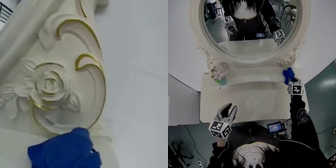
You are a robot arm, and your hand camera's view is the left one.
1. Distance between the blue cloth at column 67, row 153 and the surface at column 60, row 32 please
15.3cm
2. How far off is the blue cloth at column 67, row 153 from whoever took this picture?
9.8cm
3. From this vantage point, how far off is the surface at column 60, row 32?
16.8cm
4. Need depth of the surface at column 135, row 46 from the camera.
17.4cm
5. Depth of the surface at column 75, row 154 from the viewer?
9.6cm
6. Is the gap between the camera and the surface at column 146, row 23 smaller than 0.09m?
No
